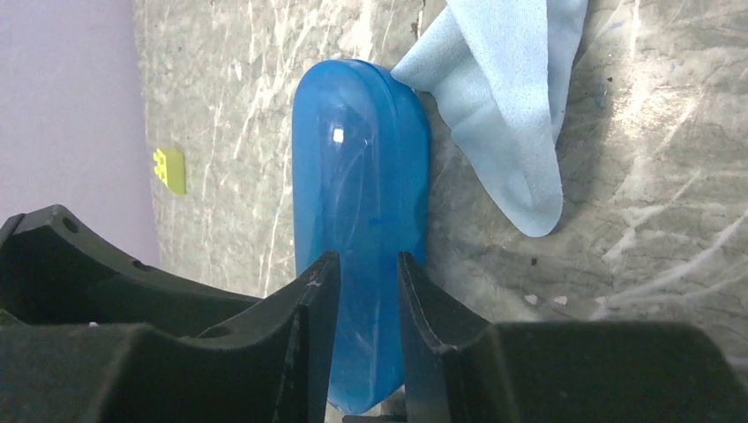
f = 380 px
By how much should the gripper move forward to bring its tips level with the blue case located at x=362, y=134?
It's 32 mm.

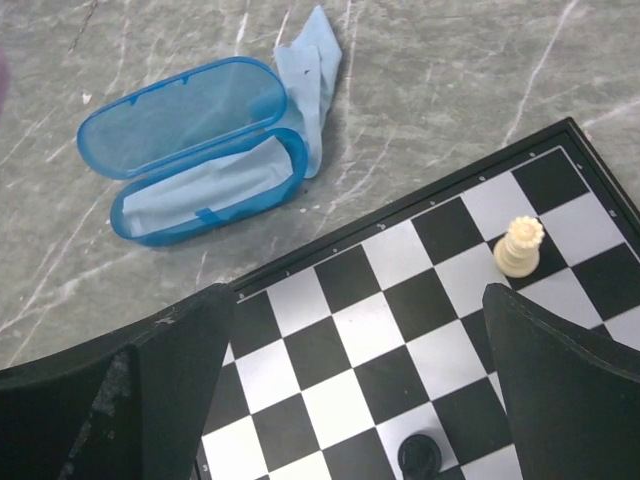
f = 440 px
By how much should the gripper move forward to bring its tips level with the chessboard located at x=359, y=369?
It's 27 mm.

